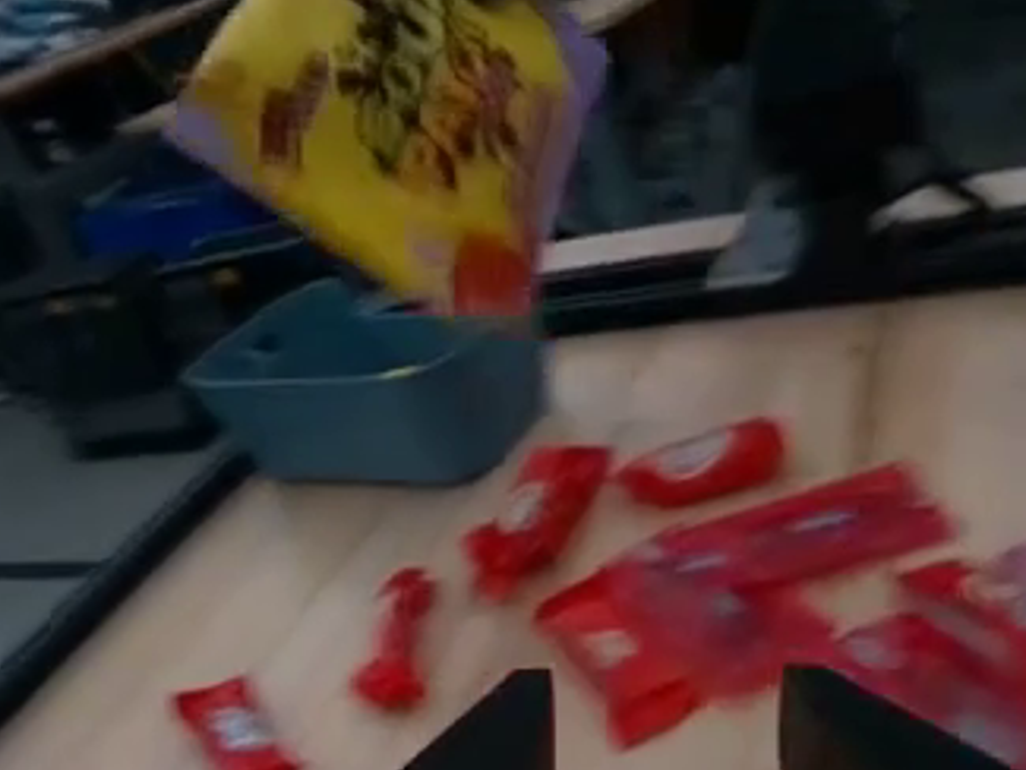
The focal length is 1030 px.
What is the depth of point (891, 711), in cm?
9.2
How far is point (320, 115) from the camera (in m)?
0.178
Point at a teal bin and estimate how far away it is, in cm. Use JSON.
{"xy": [361, 392], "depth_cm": 53.8}
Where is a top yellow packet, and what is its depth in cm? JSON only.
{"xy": [377, 89], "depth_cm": 18.3}
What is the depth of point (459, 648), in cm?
45.5
